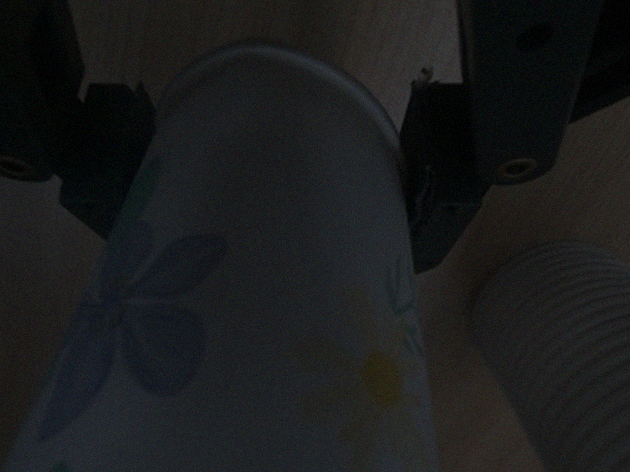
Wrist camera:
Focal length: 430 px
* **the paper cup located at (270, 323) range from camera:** 4.8 cm.
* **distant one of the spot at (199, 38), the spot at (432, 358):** The spot at (432, 358).
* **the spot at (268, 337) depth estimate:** 4.7 cm.
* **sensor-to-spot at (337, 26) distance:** 14.4 cm.
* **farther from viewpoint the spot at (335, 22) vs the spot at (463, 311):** The spot at (463, 311).
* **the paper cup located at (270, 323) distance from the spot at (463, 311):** 16.6 cm.
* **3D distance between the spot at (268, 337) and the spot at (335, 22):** 12.8 cm.
